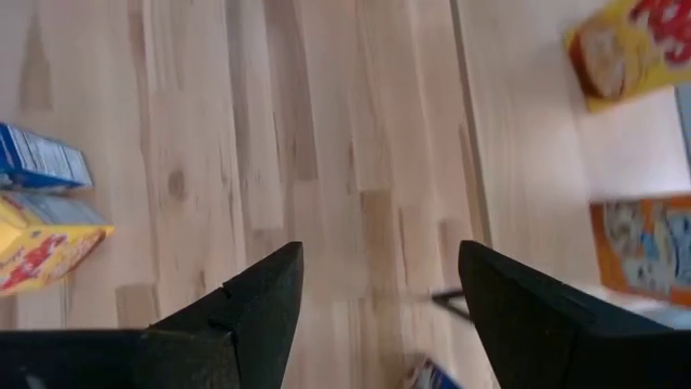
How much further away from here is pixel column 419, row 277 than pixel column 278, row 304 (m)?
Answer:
0.330 metres
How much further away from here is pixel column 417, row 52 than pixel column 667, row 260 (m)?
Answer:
0.209 metres
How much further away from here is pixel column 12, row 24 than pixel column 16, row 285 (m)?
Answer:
0.079 metres
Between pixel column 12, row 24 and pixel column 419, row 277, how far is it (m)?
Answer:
0.517 metres
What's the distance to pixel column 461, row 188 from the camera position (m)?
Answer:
0.429 metres
